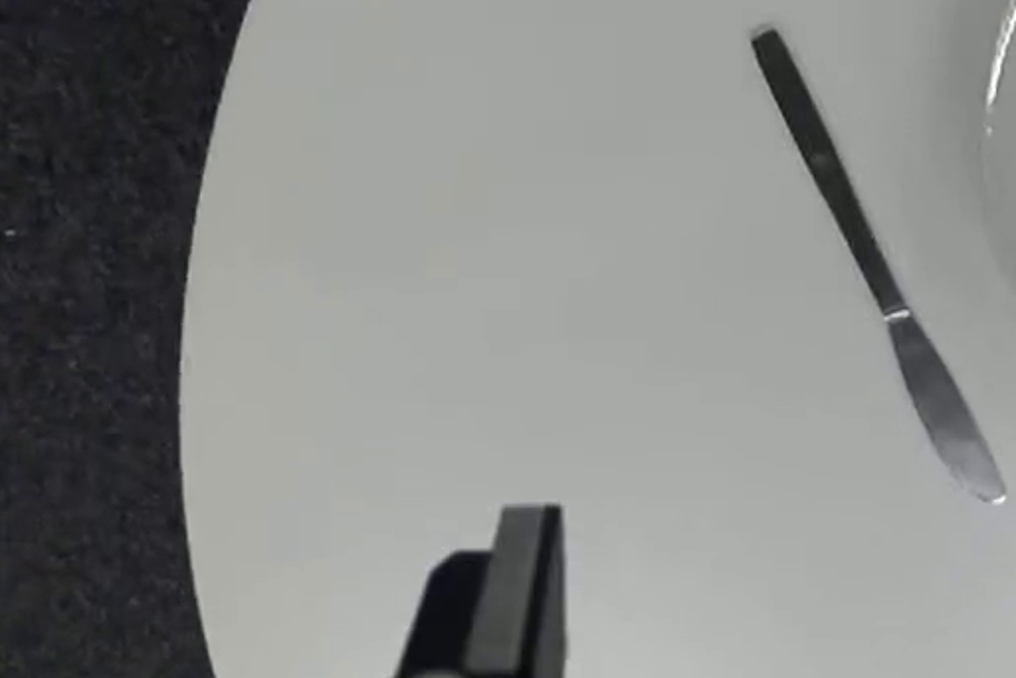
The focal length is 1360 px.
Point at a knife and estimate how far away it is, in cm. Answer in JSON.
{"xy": [939, 401], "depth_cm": 50.7}
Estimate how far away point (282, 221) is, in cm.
51.2
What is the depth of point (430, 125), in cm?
48.7
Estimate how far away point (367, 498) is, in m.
0.56
